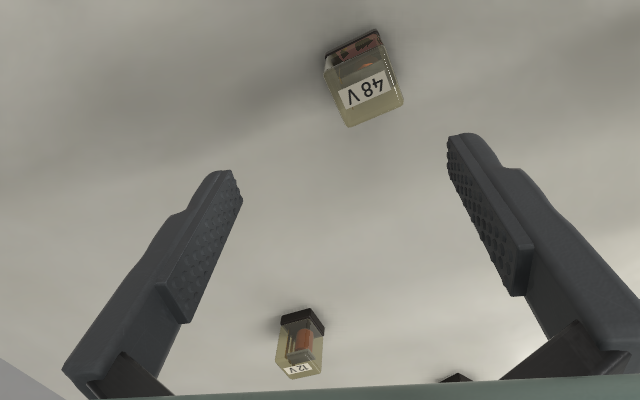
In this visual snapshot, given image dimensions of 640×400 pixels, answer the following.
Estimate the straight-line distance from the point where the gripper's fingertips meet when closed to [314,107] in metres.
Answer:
0.127

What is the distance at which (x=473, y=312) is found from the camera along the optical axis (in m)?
0.356

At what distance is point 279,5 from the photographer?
21.4cm

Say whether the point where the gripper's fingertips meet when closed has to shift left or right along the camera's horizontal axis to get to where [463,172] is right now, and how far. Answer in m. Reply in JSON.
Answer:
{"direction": "right", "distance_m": 0.038}

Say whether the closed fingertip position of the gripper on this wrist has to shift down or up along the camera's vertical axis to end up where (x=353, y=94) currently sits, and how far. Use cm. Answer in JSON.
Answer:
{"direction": "up", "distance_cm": 4.5}

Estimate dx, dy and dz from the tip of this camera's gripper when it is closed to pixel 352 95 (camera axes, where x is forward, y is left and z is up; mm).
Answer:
(53, -11, 45)

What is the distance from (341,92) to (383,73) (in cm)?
2.4

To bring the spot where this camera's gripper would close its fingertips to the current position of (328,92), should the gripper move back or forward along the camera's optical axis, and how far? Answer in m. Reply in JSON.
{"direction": "forward", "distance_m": 0.107}

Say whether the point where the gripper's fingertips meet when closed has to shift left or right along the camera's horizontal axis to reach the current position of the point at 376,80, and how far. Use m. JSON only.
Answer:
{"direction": "right", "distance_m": 0.023}

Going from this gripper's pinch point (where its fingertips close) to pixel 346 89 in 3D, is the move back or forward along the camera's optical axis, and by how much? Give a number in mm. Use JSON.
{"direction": "forward", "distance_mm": 52}

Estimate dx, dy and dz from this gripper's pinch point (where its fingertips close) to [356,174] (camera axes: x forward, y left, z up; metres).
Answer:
(0.142, -0.022, 0.009)

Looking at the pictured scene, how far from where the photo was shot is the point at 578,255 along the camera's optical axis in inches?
2.67

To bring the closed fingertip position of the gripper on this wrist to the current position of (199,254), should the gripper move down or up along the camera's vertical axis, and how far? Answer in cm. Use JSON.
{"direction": "down", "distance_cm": 2.7}

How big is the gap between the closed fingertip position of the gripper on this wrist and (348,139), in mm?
131

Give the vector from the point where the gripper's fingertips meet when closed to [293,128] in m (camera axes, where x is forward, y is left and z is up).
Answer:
(0.123, 0.026, 0.042)

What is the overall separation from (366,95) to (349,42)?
0.166 feet

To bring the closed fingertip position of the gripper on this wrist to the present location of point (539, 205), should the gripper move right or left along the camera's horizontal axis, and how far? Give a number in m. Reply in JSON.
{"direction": "right", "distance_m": 0.045}

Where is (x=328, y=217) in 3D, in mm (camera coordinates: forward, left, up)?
(300, -7, -15)

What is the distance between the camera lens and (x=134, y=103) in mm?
254
